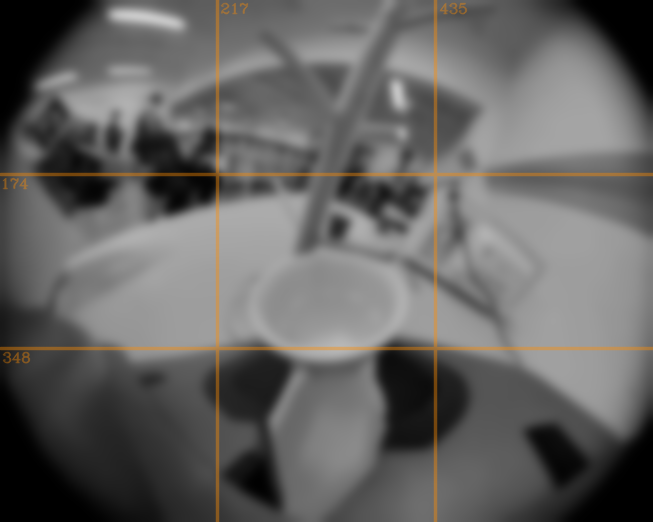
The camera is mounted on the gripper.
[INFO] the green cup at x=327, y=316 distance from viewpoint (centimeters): 10.4
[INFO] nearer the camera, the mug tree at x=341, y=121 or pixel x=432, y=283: mug tree at x=341, y=121
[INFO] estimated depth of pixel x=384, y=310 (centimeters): 8.2
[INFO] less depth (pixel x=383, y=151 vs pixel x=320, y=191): pixel x=320, y=191
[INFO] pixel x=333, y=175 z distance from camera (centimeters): 10.1
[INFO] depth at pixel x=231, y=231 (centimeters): 30.0
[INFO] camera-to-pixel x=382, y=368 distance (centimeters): 8.0
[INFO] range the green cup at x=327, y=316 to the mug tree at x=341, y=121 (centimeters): 13.2
